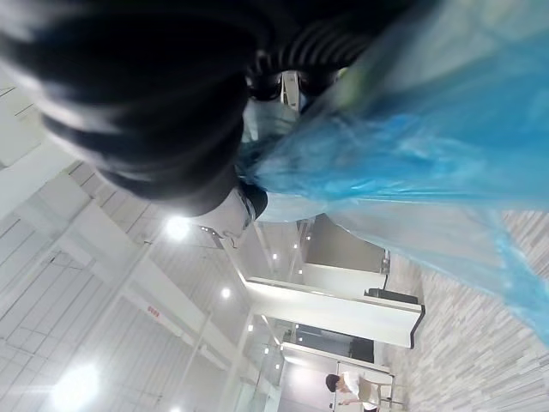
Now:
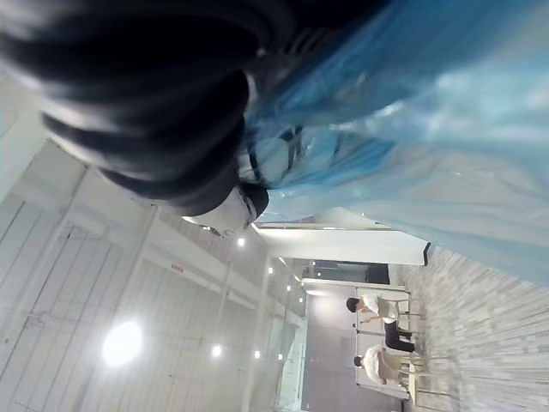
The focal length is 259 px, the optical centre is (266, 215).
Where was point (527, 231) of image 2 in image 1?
out of view
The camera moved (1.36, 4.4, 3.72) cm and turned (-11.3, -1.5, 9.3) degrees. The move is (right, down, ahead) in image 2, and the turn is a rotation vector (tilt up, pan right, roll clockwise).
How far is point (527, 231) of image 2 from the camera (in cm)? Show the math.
In image 1: out of view, so can't triangulate
Estimated depth ≈ 5.6 cm
